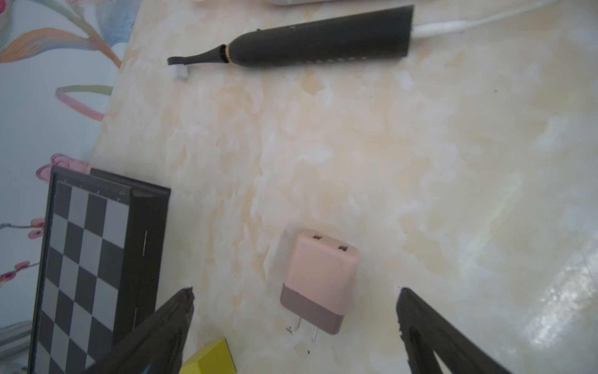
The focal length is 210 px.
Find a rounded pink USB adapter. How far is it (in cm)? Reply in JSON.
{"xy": [325, 260], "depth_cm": 12.5}
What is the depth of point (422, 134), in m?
0.130
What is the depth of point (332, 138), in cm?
15.2
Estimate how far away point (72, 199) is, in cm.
22.4
